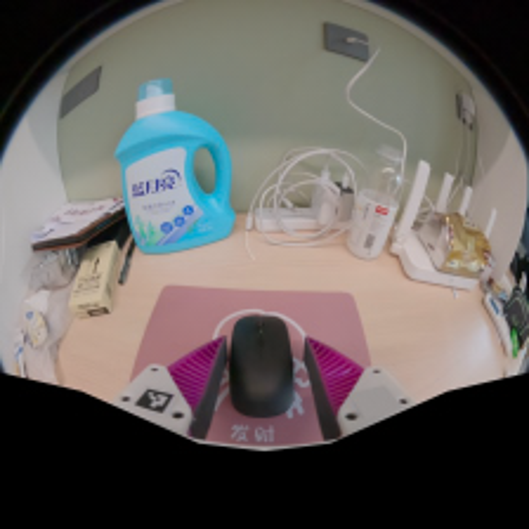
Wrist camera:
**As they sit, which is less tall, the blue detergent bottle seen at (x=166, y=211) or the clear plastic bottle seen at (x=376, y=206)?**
clear plastic bottle

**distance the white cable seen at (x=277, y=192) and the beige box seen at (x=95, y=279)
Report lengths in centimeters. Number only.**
30.0

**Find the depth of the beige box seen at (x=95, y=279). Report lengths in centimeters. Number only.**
22.3

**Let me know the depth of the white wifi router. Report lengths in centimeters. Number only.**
29.9

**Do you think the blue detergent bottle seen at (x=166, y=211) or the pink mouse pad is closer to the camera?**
pink mouse pad

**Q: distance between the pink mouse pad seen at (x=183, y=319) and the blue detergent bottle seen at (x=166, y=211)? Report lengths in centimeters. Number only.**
15.5

